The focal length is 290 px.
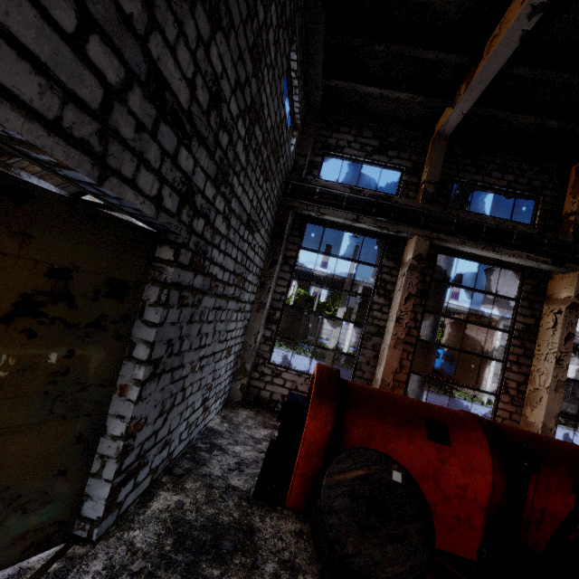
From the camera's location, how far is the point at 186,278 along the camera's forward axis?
13.4 feet

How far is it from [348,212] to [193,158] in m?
6.33

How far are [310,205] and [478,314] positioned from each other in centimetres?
2563

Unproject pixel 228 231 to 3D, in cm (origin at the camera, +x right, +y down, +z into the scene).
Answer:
(-110, -105, 523)

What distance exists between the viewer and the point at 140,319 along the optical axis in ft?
11.9

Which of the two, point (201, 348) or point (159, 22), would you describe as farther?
point (201, 348)

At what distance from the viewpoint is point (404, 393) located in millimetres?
9336

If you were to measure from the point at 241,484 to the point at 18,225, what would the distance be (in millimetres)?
5243

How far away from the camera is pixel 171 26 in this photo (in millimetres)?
2543

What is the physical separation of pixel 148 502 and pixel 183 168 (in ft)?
15.8

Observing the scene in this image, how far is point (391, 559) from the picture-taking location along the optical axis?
3543 millimetres

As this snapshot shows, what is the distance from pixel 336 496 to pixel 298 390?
5588 millimetres

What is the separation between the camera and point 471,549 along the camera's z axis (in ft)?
15.8

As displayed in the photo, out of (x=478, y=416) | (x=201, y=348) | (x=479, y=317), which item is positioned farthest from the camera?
(x=479, y=317)

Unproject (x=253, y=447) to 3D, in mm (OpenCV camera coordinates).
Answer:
(-845, 3732, 6844)

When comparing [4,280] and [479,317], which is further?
[479,317]

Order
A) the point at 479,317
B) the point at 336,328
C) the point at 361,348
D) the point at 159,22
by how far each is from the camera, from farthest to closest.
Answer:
the point at 479,317 > the point at 336,328 > the point at 361,348 > the point at 159,22

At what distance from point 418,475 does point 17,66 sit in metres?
6.64

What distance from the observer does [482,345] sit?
29406 millimetres

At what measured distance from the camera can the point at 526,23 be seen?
5.84 meters

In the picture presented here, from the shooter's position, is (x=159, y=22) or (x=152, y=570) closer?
(x=159, y=22)

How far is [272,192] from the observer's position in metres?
7.82

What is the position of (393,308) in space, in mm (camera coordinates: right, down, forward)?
(3315, 623, 9266)
